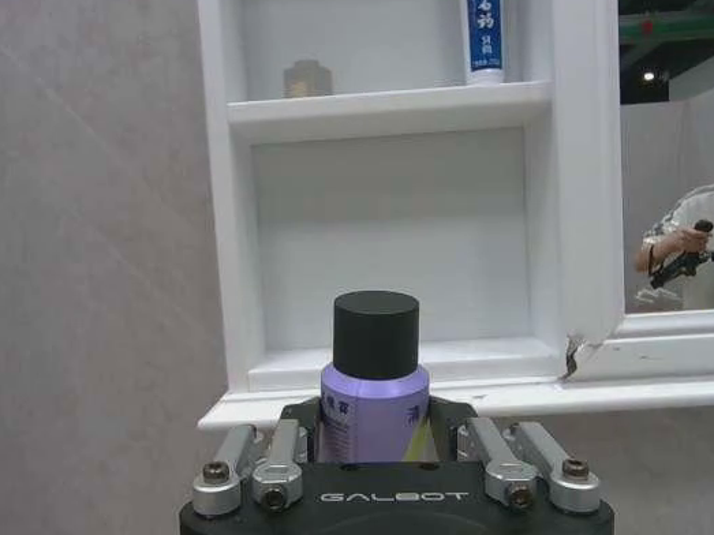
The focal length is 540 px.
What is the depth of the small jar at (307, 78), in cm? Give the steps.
Actual size ≈ 4.4 cm
Opposite edges: (283, 78), (332, 78)
Size in the image = 332 - 283 = 49 px
Depth = focal length × actual size / size in the image = 540 × 4.4 / 49 = 48.5 cm
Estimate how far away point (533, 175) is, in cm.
49.3
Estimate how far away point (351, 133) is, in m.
0.50
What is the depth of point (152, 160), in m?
0.55
